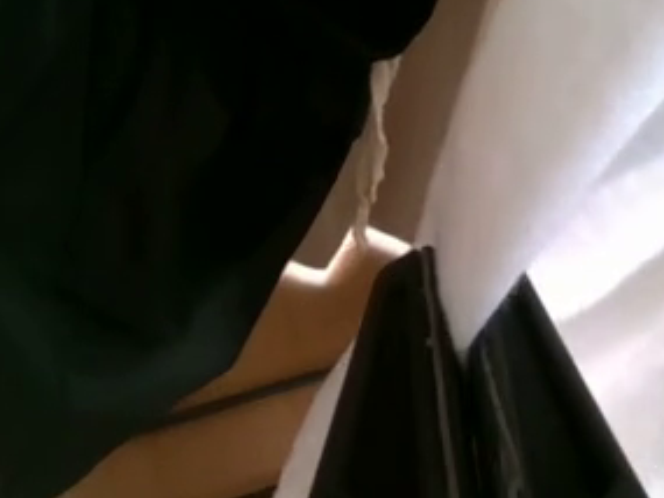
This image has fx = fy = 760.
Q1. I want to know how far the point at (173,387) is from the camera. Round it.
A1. In camera coordinates, the point at (173,387) has a depth of 43cm.

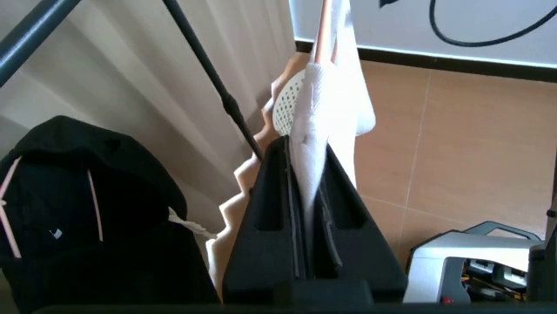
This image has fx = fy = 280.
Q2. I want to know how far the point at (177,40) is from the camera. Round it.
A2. In camera coordinates, the point at (177,40) has a depth of 78cm.

